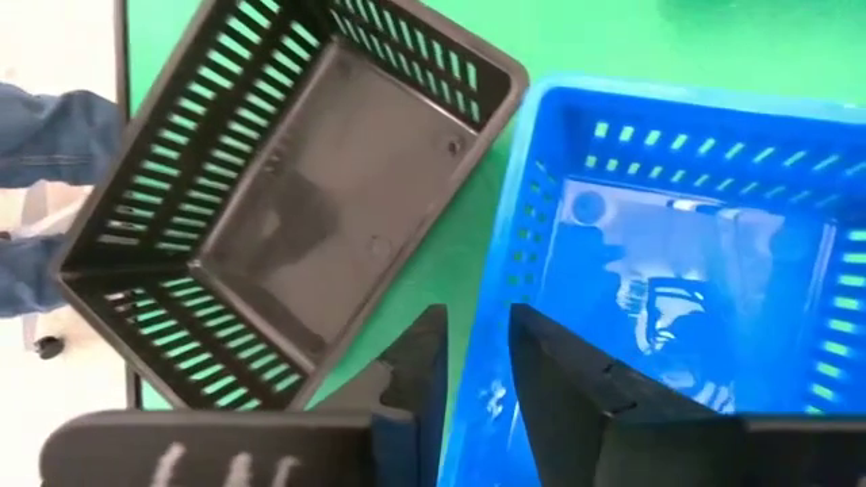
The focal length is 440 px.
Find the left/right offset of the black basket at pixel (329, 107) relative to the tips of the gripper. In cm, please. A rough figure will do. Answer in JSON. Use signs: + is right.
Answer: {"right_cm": -6}
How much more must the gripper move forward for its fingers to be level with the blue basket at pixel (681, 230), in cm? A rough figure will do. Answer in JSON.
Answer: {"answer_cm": 5}
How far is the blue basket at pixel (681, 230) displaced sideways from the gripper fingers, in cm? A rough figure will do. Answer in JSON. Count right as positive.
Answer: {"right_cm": 8}
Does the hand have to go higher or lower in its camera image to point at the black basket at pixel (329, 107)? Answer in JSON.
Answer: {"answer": "up"}
